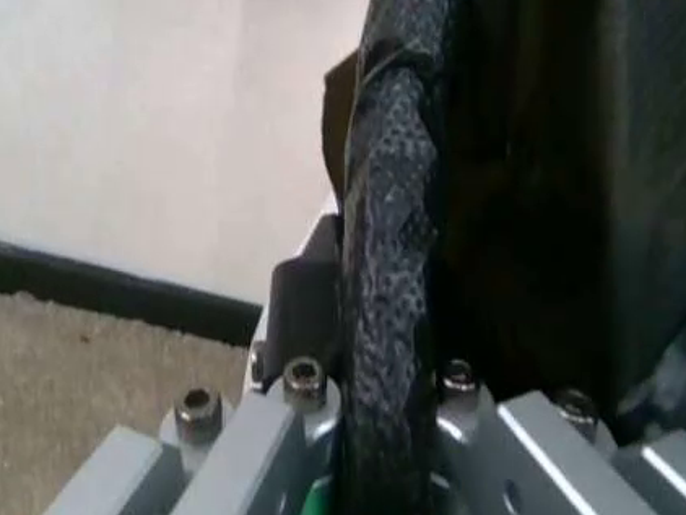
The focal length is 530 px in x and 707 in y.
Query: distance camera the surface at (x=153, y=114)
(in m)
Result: 0.468 m.
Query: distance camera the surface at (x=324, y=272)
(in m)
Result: 0.118 m.
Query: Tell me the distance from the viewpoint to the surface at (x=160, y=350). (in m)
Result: 0.585 m.
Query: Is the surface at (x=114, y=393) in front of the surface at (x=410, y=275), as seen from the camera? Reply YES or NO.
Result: NO.
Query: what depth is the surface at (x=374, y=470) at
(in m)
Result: 0.088 m.
